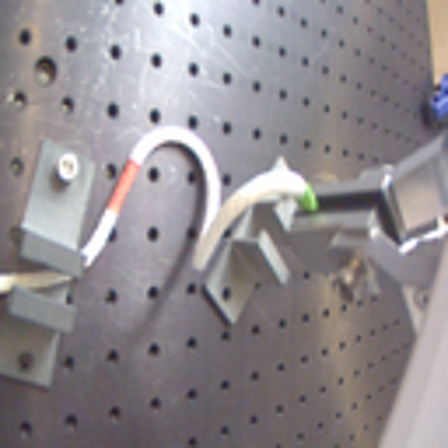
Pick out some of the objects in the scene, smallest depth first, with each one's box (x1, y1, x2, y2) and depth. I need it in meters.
- gray metal bracket: [0, 140, 94, 388], 0.138 m
- gray metal bracket: [206, 200, 298, 322], 0.227 m

